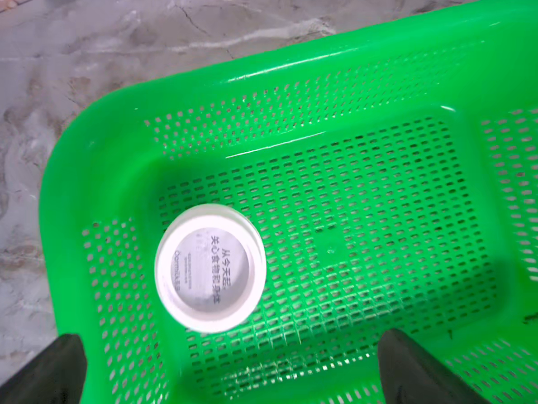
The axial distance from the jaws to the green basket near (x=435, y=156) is 7 in.
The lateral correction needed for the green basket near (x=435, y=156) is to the right.
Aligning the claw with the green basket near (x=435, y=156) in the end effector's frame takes 7 in right and 1 in down.
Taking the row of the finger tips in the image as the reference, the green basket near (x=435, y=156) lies above it.
